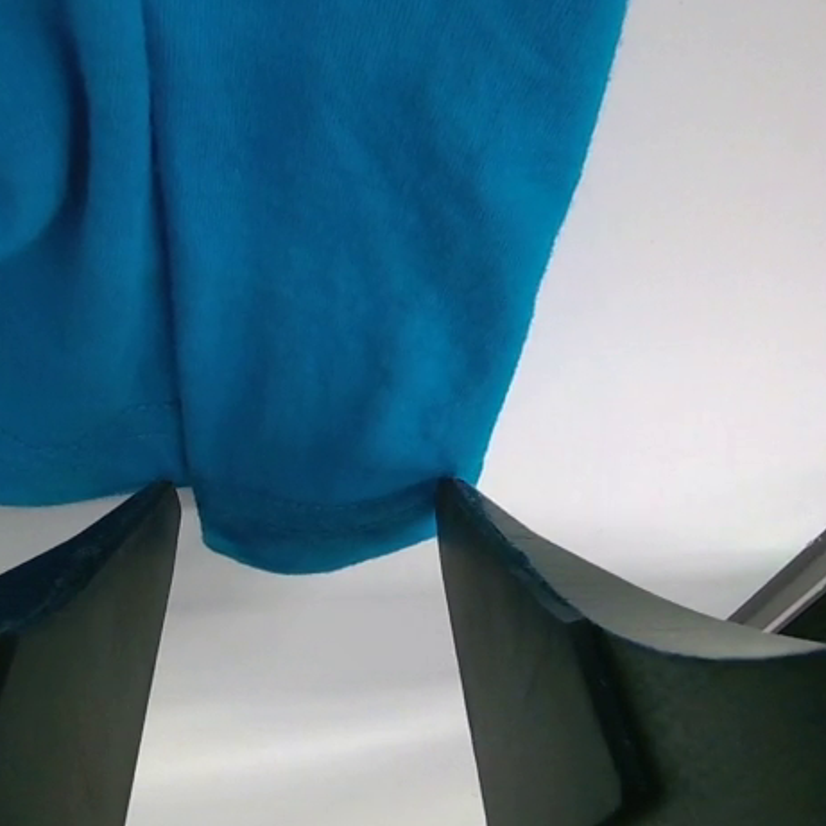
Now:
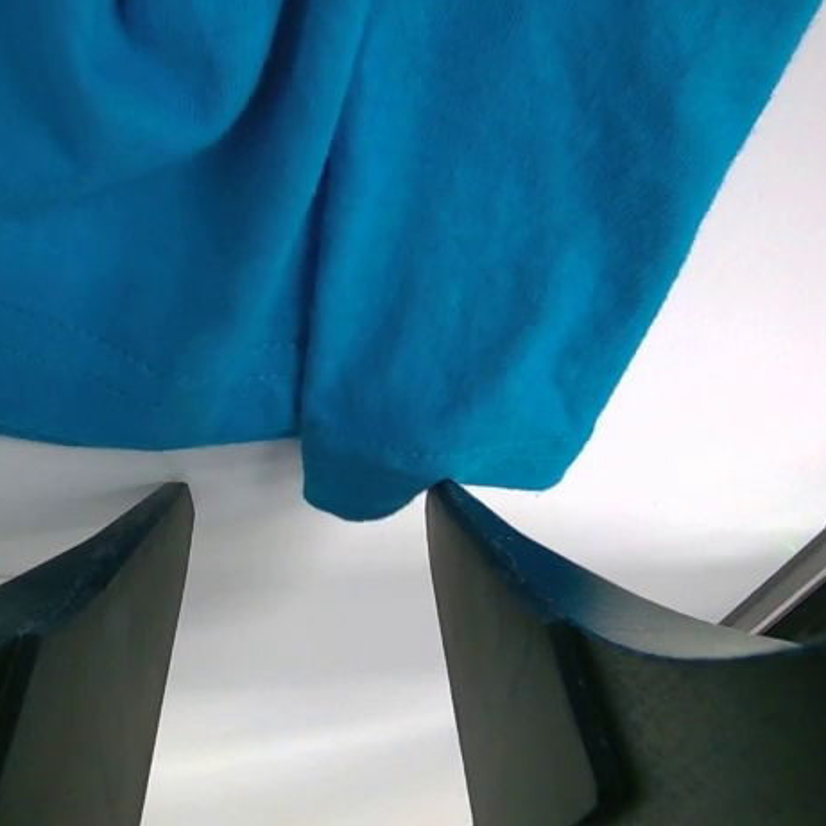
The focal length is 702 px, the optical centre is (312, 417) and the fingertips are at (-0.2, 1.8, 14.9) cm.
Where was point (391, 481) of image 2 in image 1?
[278, 532]
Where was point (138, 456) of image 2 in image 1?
[28, 510]
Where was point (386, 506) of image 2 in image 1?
[283, 551]
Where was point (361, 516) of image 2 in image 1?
[261, 561]
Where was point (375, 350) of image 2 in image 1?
[244, 410]
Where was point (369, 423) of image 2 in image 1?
[250, 478]
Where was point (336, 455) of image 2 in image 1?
[223, 507]
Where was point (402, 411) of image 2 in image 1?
[278, 466]
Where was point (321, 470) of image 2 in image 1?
[213, 520]
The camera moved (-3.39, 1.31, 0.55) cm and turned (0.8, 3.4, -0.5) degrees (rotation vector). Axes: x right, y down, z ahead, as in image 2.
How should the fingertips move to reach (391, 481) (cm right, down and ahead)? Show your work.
In image 1: (278, 532)
Lens distortion: small
Without the rotation = (278, 532) rotated by (-0.8, -3.4, 0.5) degrees = (235, 542)
Disparity in x = 235 - 391 = -156 px
Pixels from centre = 235 - 312 = -77 px
Depth = (focal length * move right - pixels from centre * move ahead) / disparity = (702 * (-3.39) - (-77) * 0.55) / (-156) = (-2379.78 - (-42.35)) / (-156) = -2337.43 / (-156) = 15.0 cm
Right of the camera = (x - centre x) * depth / focal length = (391 - 312) * 15.0 / 702 = 1.7 cm
Down from the camera = (y - centre y) * depth / focal length = (481 - 417) * 15.0 / 702 = 1.4 cm
Offset = (right, down, depth) - fingertips = (1.7, 1.4, 15.0) - (-0.2, 1.8, 14.9) = (1.9, -0.4, 0.1) cm
Would the fingertips close on that exact spot? yes
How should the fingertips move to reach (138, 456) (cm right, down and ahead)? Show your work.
In image 1: (28, 510)
Lens distortion: small
Without the rotation = (28, 510) rotated by (-0.8, -3.4, 0.5) degrees = (-23, 520)
Disparity in x = -23 - 138 = -161 px
Pixels from centre = -23 - 312 = -335 px
Depth = (focal length * move right - pixels from centre * move ahead) / disparity = (702 * (-3.39) - (-335) * 0.55) / (-161) = (-2379.78 - (-184.25)) / (-161) = -2195.53 / (-161) = 13.6 cm
Right of the camera = (x - centre x) * depth / focal length = (138 - 312) * 13.6 / 702 = -3.4 cm
Down from the camera = (y - centre y) * depth / focal length = (456 - 417) * 13.6 / 702 = 0.8 cm
Offset = (right, down, depth) - fingertips = (-3.4, 0.8, 13.6) - (-0.2, 1.8, 14.9) = (-3.2, -1.0, -1.3) cm
Would the fingertips close on that exact spot? maybe
